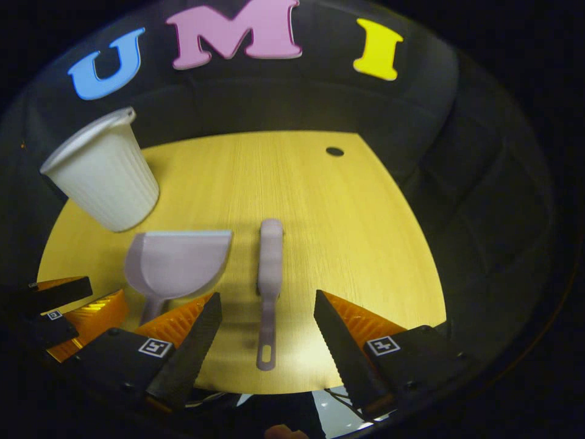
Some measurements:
Range to the yellow wood-grain desktop at pixel (353, 231)? Roughly is fine.
=> 14 inches
Report the depth value at the spot at pixel (191, 118). Roughly is fine.
=> 19 inches
Which of the spot at pixel (319, 128) and the spot at pixel (329, 183) is at the greater distance from the camera?
=> The spot at pixel (319, 128)
What distance is the spot at pixel (319, 187) from the camera at? Roughly is fine.
=> 17 inches
Of the spot at pixel (275, 103) and the spot at pixel (378, 200), which is a longer way from the camera?
=> The spot at pixel (275, 103)
How far is the spot at pixel (177, 286) from where the picture was taken? Roughly is fine.
=> 10 inches
